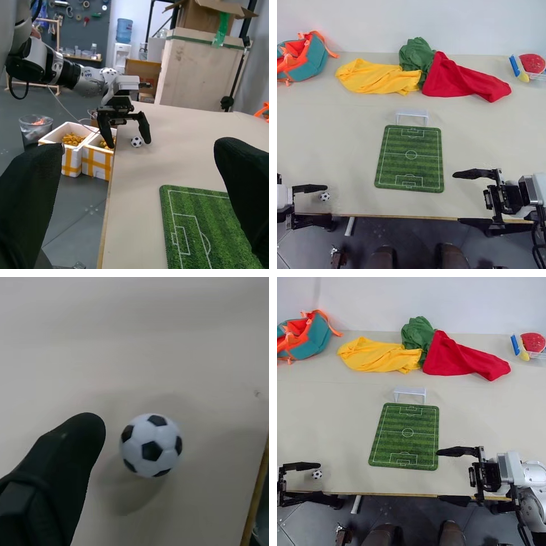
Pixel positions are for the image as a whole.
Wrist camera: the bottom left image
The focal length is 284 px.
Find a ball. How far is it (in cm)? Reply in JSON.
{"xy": [150, 445], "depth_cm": 10.1}
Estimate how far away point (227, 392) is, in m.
0.138
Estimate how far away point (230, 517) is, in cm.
10.7
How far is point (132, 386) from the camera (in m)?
0.145
